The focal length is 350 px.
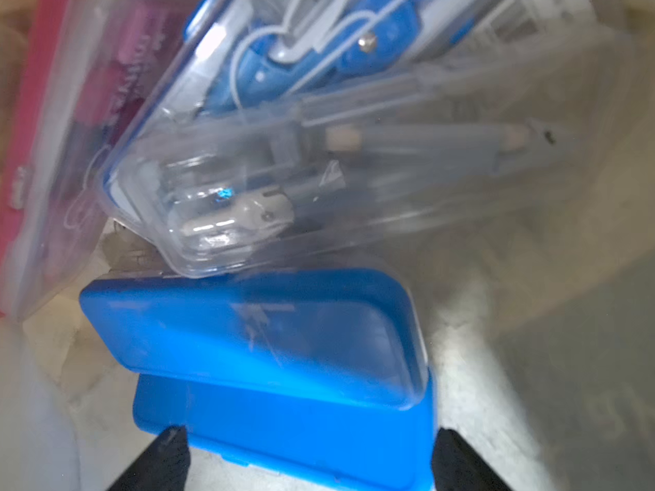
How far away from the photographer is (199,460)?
181mm

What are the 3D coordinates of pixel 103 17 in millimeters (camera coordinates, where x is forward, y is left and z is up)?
(92, 61, 58)

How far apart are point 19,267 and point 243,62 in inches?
4.74

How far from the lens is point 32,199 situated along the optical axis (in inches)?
4.70

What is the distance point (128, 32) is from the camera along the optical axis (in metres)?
0.10

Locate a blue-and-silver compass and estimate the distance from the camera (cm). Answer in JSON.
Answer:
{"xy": [321, 44], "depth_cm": 9.6}

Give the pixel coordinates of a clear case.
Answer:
[401,160]

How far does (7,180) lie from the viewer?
4.57 inches

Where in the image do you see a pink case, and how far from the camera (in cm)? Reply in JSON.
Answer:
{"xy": [46, 124], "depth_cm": 10.5}

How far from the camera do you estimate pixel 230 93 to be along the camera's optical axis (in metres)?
0.10

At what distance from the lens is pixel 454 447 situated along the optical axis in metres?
0.09

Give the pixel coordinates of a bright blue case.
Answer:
(267, 363)

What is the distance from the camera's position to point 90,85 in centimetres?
10.3

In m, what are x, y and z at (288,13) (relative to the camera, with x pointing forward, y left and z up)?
(0.092, 0.011, 0.057)

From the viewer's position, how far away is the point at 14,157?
0.11m
